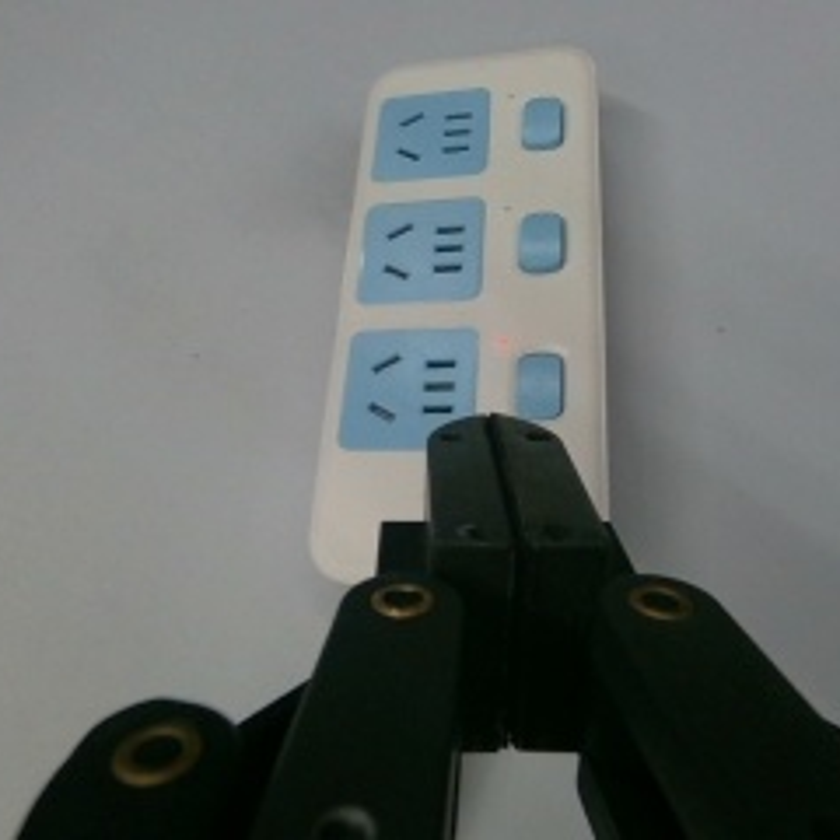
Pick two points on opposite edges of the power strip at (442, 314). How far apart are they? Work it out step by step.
Physical span ≈ 6.8 cm
Endpoints: (342, 317), (601, 311)
Apparent span = √((601 - 342)² + (317 - 311)²) = 259 px
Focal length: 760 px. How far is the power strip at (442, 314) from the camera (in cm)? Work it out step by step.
Depth = focal length · physical span / apparent span = 760 · 6.8 / 259 = 20.0 cm
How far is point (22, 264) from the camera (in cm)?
28.4
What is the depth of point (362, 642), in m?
0.064
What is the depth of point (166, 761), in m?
0.056
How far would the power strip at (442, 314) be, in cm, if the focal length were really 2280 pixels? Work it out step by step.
Depth = focal length · physical span / apparent span = 2280 · 6.8 / 259 = 59.9 cm
